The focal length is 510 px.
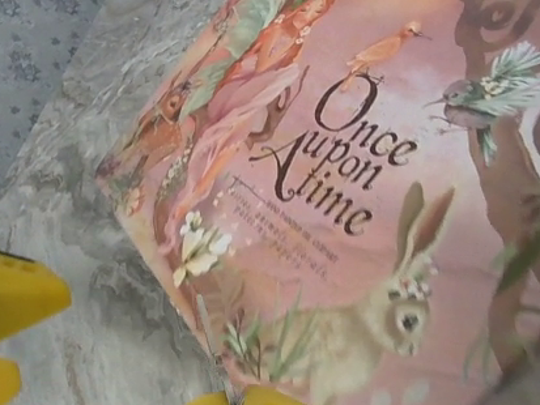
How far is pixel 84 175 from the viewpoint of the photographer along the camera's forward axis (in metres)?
0.499

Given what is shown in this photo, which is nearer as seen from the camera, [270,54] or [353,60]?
[353,60]

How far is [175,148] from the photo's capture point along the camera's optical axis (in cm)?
26.4

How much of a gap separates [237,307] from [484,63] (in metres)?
0.121

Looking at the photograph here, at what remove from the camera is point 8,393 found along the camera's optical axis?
0.200 meters

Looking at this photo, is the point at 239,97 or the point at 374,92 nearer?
the point at 374,92

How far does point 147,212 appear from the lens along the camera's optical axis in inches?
9.99

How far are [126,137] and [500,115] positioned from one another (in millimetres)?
203

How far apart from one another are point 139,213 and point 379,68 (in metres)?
0.134

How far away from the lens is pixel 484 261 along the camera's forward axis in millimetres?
147

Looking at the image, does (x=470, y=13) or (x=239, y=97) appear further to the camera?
(x=239, y=97)

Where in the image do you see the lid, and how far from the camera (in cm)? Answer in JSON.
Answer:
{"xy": [360, 174], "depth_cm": 18.7}

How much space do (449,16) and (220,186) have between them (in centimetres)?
11.3

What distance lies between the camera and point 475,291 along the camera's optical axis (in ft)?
0.475

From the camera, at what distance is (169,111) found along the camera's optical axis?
28.1cm

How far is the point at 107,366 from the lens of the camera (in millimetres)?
350

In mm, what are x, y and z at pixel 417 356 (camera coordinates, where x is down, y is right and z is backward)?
(43, 41, -145)

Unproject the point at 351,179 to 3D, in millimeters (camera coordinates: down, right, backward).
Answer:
(-8, 29, -188)
